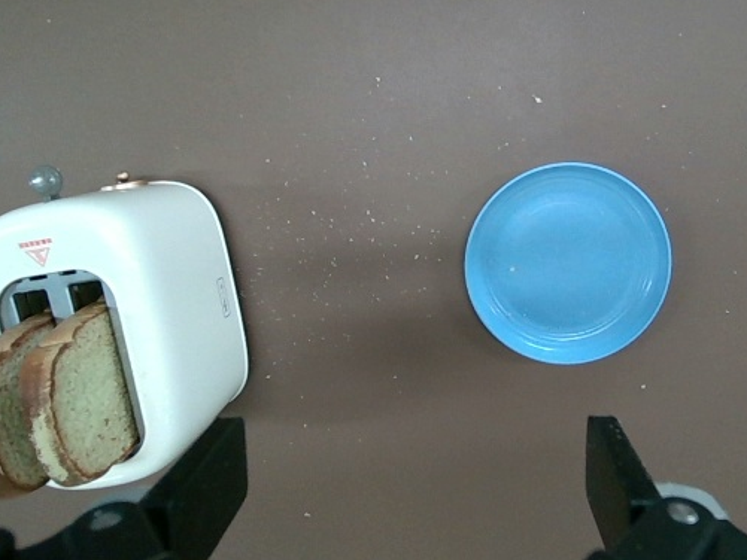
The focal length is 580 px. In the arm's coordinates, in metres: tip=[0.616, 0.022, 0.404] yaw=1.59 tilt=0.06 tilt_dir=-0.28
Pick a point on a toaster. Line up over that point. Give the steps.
Toaster: at (175, 295)
Where the gripper would land: (452, 213)
Error right in the image ≈ -0.218 m
Error up in the image ≈ -0.042 m
Image right, in the arm's axes = (cos(yaw), sin(yaw)) = (cos(1.59), sin(1.59)) = (-0.019, 1.000)
Image up, in the arm's axes = (-sin(yaw), cos(yaw)) = (-1.000, -0.019)
Move = error right · image right + error up · image up = -0.218 · (-0.019, 1.000) + (-0.042) · (-1.000, -0.019) = (0.046, -0.217) m
Target = tip + move = (0.616, 0.022) + (0.046, -0.217) = (0.662, -0.195) m
Distance to move = √(0.046² + (-0.217)²) = 0.222 m
Lined up before the move (within 0.02 m)? 0.222 ≥ 0.02, so no
